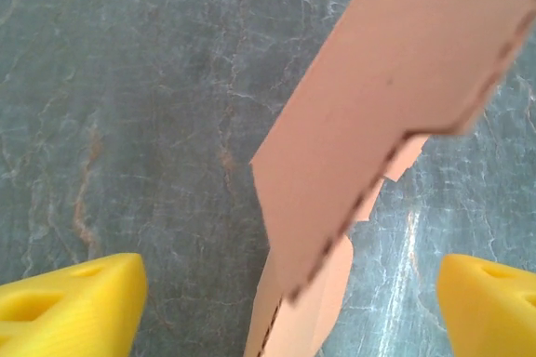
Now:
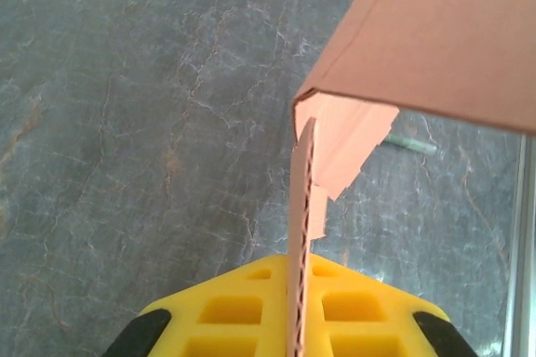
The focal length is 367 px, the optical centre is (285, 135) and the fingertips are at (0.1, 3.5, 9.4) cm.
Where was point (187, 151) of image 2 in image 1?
[238, 145]
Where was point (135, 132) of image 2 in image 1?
[186, 138]
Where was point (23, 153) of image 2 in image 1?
[96, 181]
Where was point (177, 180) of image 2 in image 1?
[235, 177]
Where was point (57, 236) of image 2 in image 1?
[143, 250]
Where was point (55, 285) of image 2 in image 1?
[153, 292]
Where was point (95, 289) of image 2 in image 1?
[187, 290]
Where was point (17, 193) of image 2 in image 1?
[101, 219]
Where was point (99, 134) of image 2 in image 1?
[155, 148]
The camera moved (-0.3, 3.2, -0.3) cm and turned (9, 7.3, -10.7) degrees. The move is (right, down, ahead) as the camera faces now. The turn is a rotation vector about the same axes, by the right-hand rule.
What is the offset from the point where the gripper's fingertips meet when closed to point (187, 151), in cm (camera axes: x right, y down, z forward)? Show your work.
In image 1: (238, 145)
Lens distortion: small
With the camera's turn undone = (238, 145) rotated by (-9, -7.3, 10.7) degrees = (182, 190)
Parallax in y = 190 - 151 = 39 px
Pixels from centre = 190 - 135 = 55 px
Depth = (focal length * move down - pixels from centre * move ahead) / parallax = (367 * 3.2 - 55 * (-0.3)) / 39 = (1174.4 - (-16.5)) / 39 = 1190.9 / 39 = 30.5 cm
Right of the camera = (x - centre x) * depth / focal length = (187 - 285) * 30.5 / 367 = -8.1 cm
Down from the camera = (y - centre y) * depth / focal length = (151 - 135) * 30.5 / 367 = 1.3 cm
From the fingertips = (right, down, depth) - fingertips = (-8.1, 1.3, 30.5) - (0.1, 3.5, 9.4) = (-8.2, -2.2, 21.1) cm
Between the fingers? no
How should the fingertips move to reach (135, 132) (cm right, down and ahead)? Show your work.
In image 1: (186, 138)
Lens distortion: small
With the camera's turn undone = (186, 138) rotated by (-9, -7.3, 10.7) degrees = (128, 173)
Parallax in y = 173 - 132 = 41 px
Pixels from centre = 173 - 135 = 38 px
Depth = (focal length * move down - pixels from centre * move ahead) / parallax = (367 * 3.2 - 38 * (-0.3)) / 41 = (1174.4 - (-11.4)) / 41 = 1185.8 / 41 = 28.9 cm
Right of the camera = (x - centre x) * depth / focal length = (135 - 285) * 28.9 / 367 = -11.8 cm
Down from the camera = (y - centre y) * depth / focal length = (132 - 135) * 28.9 / 367 = -0.2 cm
From the fingertips = (right, down, depth) - fingertips = (-11.8, -0.2, 28.9) - (0.1, 3.5, 9.4) = (-11.9, -3.7, 19.5) cm
Between the fingers? no
